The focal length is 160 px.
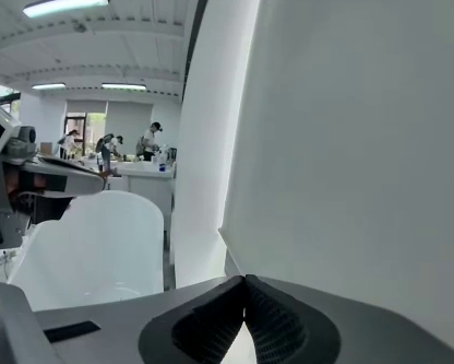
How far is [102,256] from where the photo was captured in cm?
89.9

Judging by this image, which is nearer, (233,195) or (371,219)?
(371,219)

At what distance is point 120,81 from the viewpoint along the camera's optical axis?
11.843 feet

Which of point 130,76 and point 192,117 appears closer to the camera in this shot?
point 192,117

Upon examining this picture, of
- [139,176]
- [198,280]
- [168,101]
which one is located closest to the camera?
[198,280]

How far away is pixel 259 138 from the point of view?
1.249 feet

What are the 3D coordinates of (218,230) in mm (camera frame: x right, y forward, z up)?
(-34, 633, -193)

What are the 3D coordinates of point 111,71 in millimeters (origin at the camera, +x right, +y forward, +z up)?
(-2889, 3364, 2745)

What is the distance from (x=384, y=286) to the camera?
101 mm

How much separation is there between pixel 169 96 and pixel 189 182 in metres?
4.783

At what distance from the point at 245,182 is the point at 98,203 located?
107.4 centimetres

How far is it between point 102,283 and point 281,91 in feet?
4.491

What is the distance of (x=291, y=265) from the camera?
9.62 inches

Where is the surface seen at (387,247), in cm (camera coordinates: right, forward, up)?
(15.4, 10.8, -6.1)

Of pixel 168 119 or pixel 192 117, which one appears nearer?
pixel 192 117

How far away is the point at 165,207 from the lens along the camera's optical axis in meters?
1.704

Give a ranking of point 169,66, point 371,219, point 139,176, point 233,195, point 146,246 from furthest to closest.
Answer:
point 169,66, point 139,176, point 146,246, point 233,195, point 371,219

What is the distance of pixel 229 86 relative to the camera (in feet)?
1.743

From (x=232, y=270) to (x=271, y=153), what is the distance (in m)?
0.706

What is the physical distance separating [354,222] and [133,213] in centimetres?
120.1

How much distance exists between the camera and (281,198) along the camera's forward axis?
28.8 centimetres

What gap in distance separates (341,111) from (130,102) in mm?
5725

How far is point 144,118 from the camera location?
4.632 metres
